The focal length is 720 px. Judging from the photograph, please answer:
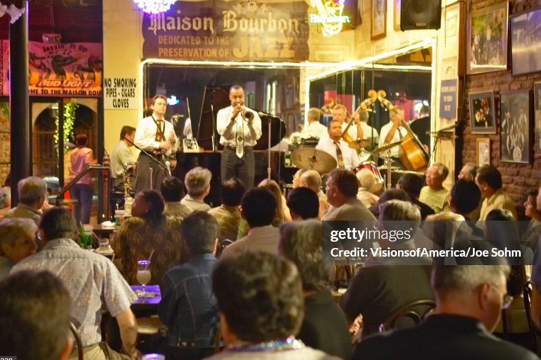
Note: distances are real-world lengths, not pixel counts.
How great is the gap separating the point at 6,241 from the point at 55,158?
917cm

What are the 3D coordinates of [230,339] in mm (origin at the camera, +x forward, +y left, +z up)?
(1691, 93, -372)

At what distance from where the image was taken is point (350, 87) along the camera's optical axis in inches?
458

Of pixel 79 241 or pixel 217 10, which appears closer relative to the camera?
pixel 79 241

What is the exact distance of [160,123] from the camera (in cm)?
982

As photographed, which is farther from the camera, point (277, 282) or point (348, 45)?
point (348, 45)

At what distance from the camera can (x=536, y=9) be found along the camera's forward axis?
661 cm

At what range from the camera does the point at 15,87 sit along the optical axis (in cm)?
747

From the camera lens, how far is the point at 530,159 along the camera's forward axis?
268 inches

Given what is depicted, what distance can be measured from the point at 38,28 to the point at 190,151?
3.62 metres

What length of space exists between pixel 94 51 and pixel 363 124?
4.82 m

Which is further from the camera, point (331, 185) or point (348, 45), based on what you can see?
point (348, 45)

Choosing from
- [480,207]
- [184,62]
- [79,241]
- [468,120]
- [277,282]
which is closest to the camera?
[277,282]

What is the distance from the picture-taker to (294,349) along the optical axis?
1681 mm

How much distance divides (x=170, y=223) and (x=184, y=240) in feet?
4.35

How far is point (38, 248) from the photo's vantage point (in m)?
4.15

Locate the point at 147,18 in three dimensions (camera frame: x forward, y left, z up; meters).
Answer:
(11.78, 2.00, 2.65)

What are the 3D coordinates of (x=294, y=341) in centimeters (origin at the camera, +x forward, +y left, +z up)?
(171, -6, -38)

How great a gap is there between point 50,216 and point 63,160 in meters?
9.44

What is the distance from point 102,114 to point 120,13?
5.64 feet

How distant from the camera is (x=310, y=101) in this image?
1220cm

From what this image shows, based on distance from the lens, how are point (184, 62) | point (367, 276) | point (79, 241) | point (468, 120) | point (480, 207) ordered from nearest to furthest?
1. point (367, 276)
2. point (79, 241)
3. point (480, 207)
4. point (468, 120)
5. point (184, 62)

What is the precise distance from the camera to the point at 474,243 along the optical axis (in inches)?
151
